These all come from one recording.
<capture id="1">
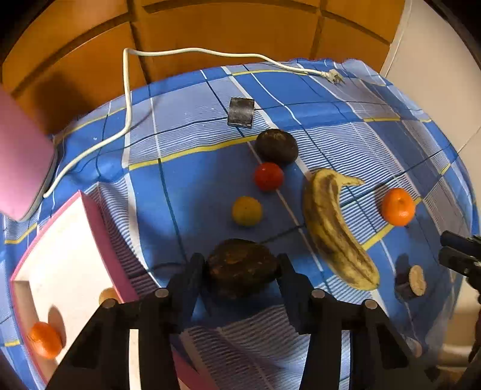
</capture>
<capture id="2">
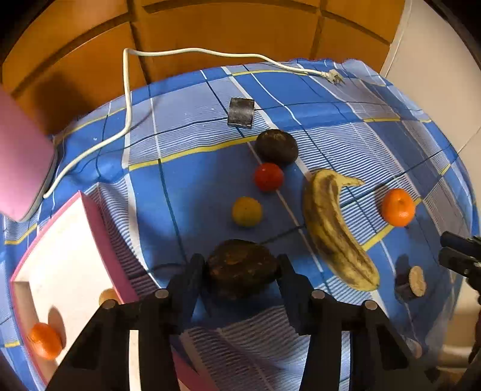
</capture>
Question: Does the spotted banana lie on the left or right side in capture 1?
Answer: right

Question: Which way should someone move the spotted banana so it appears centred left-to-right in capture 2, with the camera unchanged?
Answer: left

